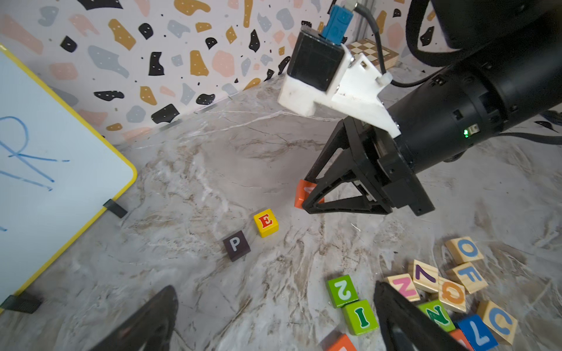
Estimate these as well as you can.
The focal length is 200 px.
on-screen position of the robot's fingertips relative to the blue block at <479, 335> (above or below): above
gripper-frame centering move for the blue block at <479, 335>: right 0.23 metres and down 0.15 metres
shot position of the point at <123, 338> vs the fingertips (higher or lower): lower
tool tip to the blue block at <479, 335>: 0.28 metres
